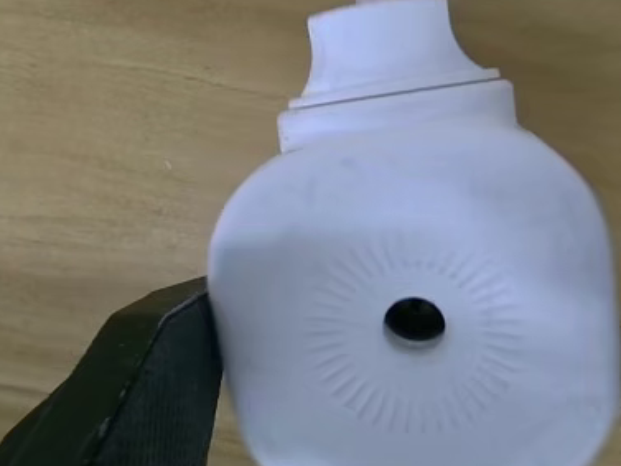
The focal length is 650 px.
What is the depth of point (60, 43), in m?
0.124
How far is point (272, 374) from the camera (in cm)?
9.0
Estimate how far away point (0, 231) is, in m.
0.132
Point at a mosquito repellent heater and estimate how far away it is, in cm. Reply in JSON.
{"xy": [412, 321], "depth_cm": 9.0}
